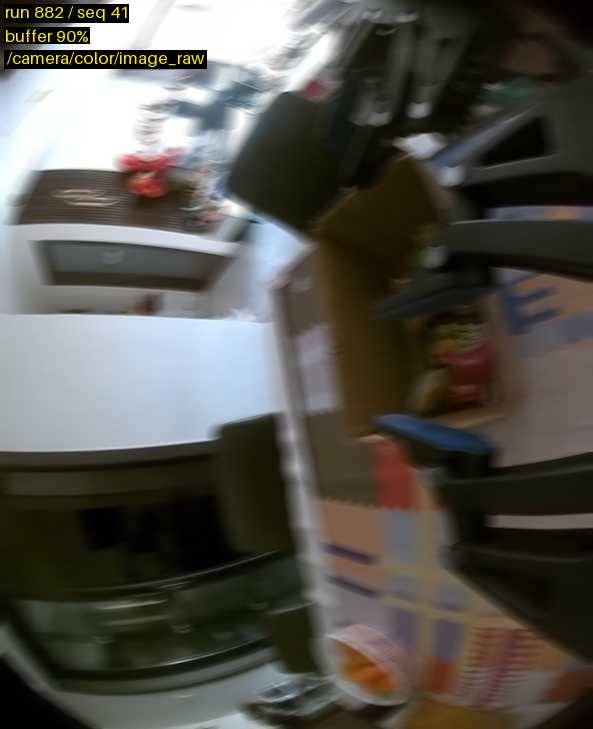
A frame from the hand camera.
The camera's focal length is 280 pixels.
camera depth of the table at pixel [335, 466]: 48.1 cm.
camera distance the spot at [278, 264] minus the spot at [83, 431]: 113.8 cm.
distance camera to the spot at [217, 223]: 201.8 cm.
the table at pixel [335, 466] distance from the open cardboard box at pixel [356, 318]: 29.8 cm.
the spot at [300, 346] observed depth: 55.6 cm.
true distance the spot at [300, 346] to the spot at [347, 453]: 22.6 cm.
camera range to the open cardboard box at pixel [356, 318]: 29.1 cm.
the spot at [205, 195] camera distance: 192.0 cm.
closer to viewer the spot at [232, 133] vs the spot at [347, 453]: The spot at [347, 453].
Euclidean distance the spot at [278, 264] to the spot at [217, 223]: 66.9 cm.
